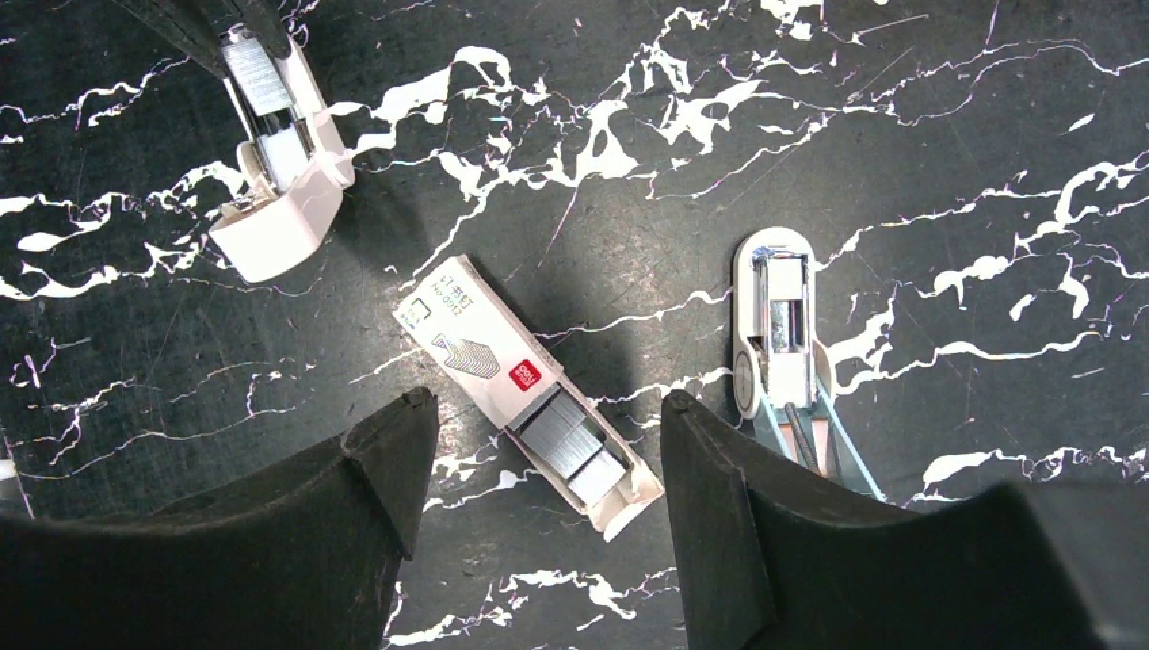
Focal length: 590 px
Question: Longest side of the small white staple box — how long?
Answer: About 11.0 centimetres

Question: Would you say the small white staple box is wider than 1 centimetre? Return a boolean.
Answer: True

